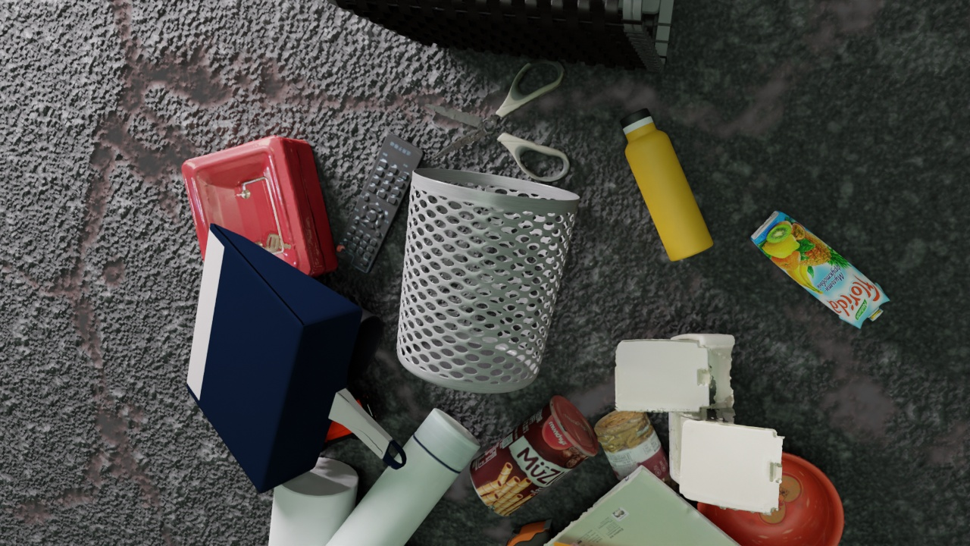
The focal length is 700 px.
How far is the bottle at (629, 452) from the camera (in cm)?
70.1
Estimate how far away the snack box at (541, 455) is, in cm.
72.2
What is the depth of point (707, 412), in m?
0.546
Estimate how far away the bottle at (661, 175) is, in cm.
66.2
